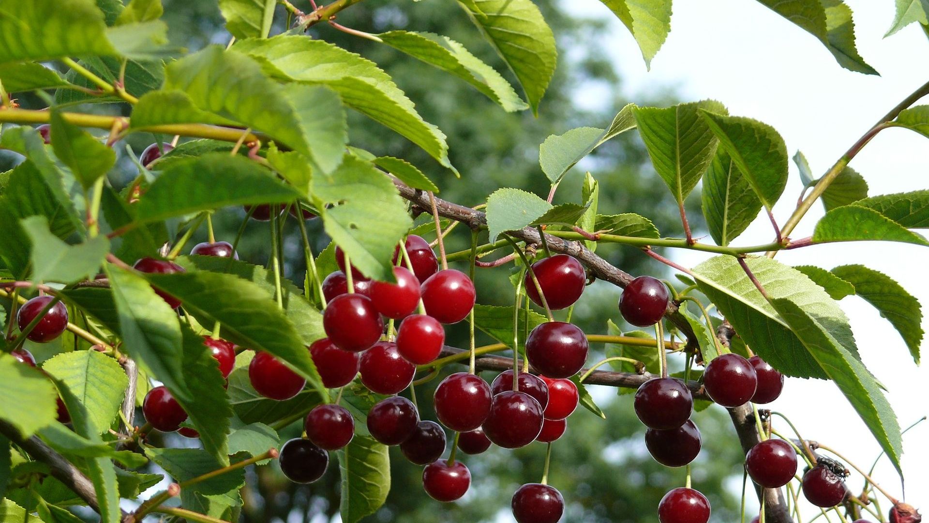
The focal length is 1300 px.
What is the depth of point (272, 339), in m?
0.332
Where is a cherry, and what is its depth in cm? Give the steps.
Pixel: (513, 420)
Endpoints: (492, 441), (534, 399)
Span in pixels = √((534 − 492)² + (441 − 399)²) = 59 px
True span ≈ 2.0 cm
Distance from the camera = focal length × true span / span in pixels = 1300 × 2.0 / 59 = 44.1 cm
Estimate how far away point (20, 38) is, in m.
0.328
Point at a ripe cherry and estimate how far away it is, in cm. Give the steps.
Pixel: (352, 322)
Endpoints: (327, 304), (377, 340)
Span in pixels = √((377 − 327)² + (340 − 304)²) = 62 px
True span ≈ 1.8 cm
Distance from the camera = focal length × true span / span in pixels = 1300 × 1.8 / 62 = 37.7 cm
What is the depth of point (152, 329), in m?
0.327
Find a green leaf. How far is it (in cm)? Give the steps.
Pixel: (888, 302)
Endpoints: (851, 265), (921, 343)
Span in pixels = √((921 − 851)² + (343 − 265)²) = 105 px
True span ≈ 3.7 cm
Distance from the camera = focal length × true span / span in pixels = 1300 × 3.7 / 105 = 45.8 cm
